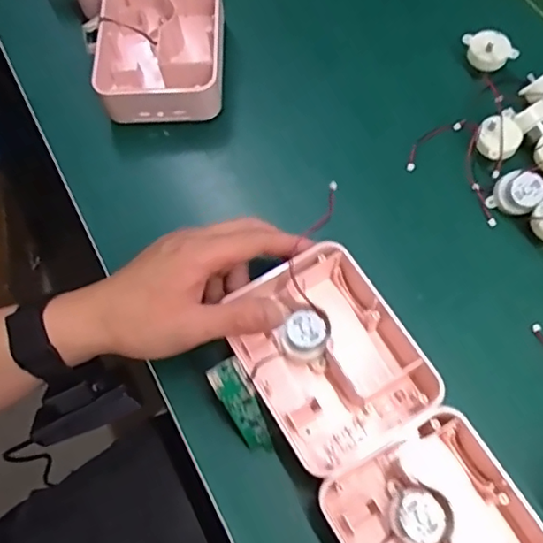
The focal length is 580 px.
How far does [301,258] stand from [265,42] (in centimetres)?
25.8

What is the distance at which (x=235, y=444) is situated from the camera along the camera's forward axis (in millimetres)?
379

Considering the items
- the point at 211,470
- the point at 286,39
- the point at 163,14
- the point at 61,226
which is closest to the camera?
the point at 211,470

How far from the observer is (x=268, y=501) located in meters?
0.373

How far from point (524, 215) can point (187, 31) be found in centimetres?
32.5

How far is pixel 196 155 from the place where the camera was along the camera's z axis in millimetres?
515

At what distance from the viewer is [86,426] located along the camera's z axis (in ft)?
1.271

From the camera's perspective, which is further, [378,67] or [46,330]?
[378,67]

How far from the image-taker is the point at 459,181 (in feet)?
1.476

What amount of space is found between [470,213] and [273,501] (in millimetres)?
254

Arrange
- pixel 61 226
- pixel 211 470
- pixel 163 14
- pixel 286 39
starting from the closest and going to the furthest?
pixel 211 470 → pixel 163 14 → pixel 286 39 → pixel 61 226

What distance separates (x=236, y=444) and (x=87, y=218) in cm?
30.1

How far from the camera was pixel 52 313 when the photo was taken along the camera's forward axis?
36.6 centimetres

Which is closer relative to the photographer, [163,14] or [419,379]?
[419,379]

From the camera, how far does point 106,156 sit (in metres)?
0.538

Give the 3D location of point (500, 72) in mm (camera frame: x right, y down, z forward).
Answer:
(190, -165, 481)

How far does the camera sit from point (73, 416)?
380mm

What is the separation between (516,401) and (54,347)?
0.305 meters

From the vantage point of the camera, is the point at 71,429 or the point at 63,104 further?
the point at 63,104

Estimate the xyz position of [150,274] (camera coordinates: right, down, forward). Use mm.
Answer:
(-76, 2, 363)

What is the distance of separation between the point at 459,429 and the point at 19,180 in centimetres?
115.5

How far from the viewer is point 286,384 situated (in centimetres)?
38.3

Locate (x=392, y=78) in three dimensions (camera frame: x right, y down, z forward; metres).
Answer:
(0.109, -0.174, 0.522)
